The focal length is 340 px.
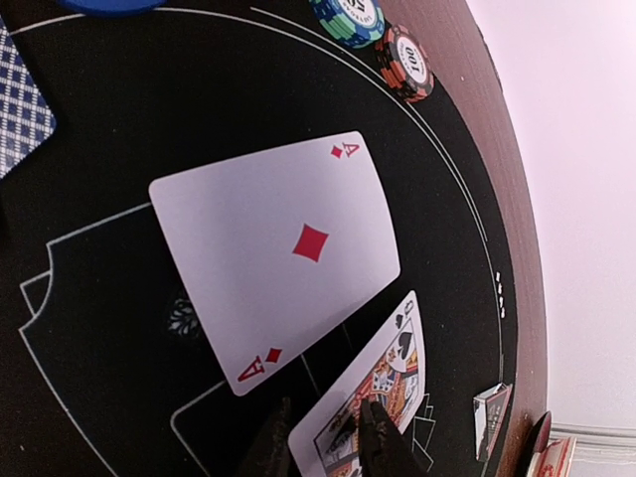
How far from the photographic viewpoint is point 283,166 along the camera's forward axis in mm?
102

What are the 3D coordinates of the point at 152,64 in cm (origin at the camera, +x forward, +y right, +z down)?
(7.4, -4.5, -4.6)

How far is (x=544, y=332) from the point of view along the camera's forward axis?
0.388 metres

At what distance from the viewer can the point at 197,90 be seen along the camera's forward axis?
0.273ft

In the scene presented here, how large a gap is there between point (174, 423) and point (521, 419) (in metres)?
0.397

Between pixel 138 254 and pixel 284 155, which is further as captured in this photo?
pixel 284 155

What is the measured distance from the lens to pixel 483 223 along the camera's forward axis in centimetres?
21.6

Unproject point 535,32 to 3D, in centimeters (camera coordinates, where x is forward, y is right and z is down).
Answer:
(28.3, 24.3, -23.3)

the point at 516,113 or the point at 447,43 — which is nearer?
the point at 447,43

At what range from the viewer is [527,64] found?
0.308m

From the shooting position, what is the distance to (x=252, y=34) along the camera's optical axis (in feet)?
0.317

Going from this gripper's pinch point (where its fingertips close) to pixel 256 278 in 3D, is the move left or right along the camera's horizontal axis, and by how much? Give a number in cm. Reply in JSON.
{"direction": "left", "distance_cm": 2.0}

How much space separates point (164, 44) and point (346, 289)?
3.85 inches

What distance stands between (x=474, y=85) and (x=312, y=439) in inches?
11.14

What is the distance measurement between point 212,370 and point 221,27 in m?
0.101

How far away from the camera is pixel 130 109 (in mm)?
70

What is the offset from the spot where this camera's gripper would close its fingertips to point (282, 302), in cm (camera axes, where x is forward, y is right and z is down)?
(0.6, -1.3, -3.5)

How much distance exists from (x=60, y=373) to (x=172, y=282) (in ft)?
0.117

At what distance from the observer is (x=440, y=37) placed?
0.701ft

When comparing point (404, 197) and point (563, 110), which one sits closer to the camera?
point (404, 197)

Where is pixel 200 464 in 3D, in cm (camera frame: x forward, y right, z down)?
(7.3, -3.4, 6.3)

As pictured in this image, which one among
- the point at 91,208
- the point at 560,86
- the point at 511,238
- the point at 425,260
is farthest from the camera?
the point at 560,86

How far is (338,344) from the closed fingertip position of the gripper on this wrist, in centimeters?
2.7

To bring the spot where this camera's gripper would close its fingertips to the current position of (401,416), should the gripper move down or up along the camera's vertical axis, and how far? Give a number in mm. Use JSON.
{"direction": "down", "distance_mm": 19}

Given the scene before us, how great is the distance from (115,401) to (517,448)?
1.435 ft

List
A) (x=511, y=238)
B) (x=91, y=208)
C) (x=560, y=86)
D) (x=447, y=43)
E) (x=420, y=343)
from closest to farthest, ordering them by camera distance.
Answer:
1. (x=91, y=208)
2. (x=420, y=343)
3. (x=447, y=43)
4. (x=511, y=238)
5. (x=560, y=86)

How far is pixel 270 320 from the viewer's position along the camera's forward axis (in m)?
0.094
